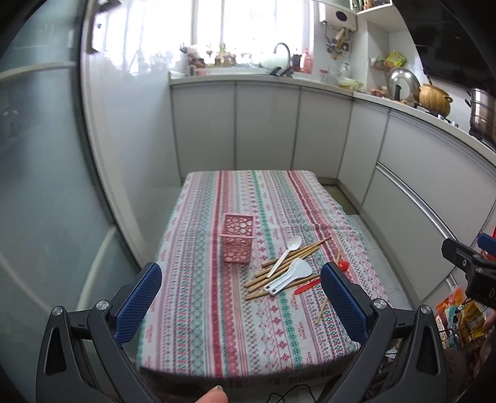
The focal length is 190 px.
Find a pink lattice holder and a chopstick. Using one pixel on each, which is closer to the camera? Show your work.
Pink lattice holder: at (238, 225), depth ≈ 47.9 cm
Chopstick: at (250, 297), depth ≈ 38.9 cm
Depths: 38.9 < 47.9
Closer: chopstick
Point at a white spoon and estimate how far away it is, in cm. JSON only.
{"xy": [295, 241], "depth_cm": 51.4}
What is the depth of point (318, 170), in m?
1.354
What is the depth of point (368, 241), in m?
0.954
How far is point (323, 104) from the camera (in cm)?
104.4
